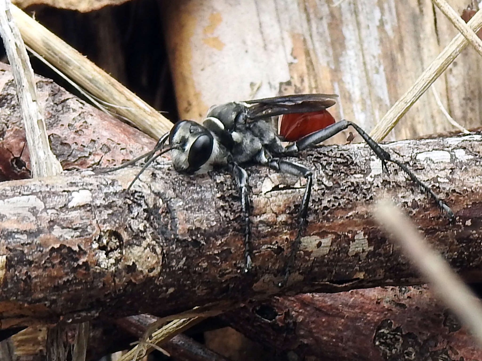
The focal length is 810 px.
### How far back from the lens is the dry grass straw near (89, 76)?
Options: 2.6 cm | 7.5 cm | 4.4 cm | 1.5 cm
7.5 cm

